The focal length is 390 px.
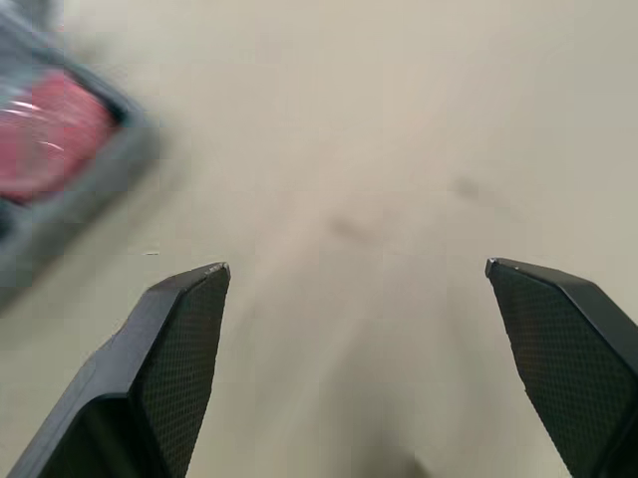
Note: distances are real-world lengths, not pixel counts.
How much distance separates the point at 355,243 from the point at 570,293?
0.092 meters

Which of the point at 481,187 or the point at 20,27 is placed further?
the point at 20,27

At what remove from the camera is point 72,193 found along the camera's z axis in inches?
6.30

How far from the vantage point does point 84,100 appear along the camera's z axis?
170 mm

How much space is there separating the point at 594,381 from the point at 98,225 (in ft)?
0.602

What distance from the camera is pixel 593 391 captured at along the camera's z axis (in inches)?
2.48

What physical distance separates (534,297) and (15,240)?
181 mm

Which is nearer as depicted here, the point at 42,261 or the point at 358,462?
the point at 358,462

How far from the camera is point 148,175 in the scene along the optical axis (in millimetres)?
182

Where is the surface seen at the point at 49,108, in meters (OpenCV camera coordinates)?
(-0.119, -0.058, 0.170)

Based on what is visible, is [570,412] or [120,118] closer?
[570,412]

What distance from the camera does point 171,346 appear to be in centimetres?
6.5

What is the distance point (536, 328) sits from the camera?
80 millimetres

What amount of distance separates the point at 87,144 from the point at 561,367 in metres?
0.184

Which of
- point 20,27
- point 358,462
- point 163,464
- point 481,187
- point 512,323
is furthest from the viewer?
point 20,27

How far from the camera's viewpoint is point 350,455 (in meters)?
0.123

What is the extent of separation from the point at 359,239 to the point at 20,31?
0.673ft

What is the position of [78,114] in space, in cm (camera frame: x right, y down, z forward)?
(-10.5, -5.4, 16.8)

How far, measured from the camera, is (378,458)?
0.402ft

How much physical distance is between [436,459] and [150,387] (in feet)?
0.317

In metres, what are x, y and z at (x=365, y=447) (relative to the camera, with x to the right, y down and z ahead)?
(0.015, 0.067, 0.124)

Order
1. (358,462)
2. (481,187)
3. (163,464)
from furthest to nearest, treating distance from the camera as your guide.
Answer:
(481,187) → (358,462) → (163,464)

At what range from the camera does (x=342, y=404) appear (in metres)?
0.128
